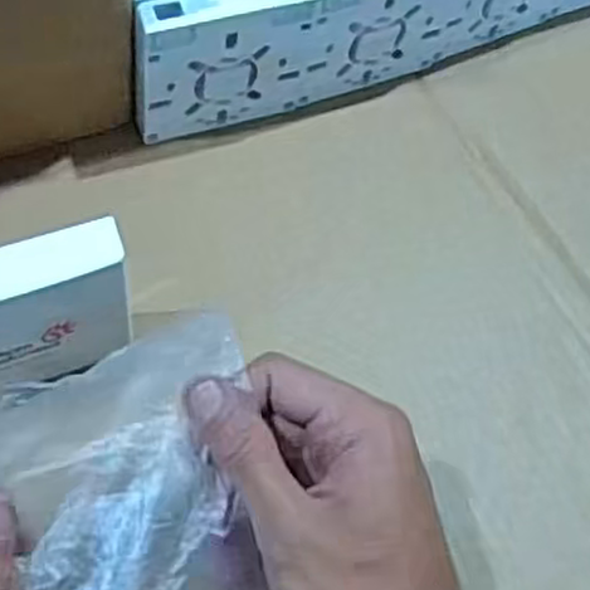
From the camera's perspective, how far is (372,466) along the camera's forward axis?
0.317 metres

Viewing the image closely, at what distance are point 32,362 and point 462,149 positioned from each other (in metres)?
0.262

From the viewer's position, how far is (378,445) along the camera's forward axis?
12.57 inches

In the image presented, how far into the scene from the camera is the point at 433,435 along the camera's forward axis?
418mm

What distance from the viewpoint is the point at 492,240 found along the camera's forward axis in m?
0.472

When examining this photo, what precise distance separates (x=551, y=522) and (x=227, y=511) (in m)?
0.159

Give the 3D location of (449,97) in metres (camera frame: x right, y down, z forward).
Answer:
(0.088, -0.113, 0.515)

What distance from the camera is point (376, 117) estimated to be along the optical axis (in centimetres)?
50.2

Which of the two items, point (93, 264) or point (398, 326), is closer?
point (93, 264)

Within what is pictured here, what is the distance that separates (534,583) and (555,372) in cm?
9.8

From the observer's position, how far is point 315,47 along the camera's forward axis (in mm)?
454

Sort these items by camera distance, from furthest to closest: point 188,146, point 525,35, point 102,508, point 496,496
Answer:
1. point 525,35
2. point 188,146
3. point 496,496
4. point 102,508

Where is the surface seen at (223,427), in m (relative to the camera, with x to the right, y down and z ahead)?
(-0.025, 0.045, 0.318)

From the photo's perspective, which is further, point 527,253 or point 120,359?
point 527,253

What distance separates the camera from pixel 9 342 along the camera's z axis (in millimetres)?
358

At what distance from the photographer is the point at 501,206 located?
1.586ft

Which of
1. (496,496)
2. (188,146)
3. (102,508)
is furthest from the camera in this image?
(188,146)

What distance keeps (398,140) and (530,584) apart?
0.746 ft

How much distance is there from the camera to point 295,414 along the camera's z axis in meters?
0.334

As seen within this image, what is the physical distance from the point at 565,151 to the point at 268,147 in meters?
0.163

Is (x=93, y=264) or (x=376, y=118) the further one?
(x=376, y=118)

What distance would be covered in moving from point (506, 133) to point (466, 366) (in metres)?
0.144

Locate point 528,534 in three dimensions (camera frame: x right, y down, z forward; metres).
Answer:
(0.097, 0.099, 0.409)
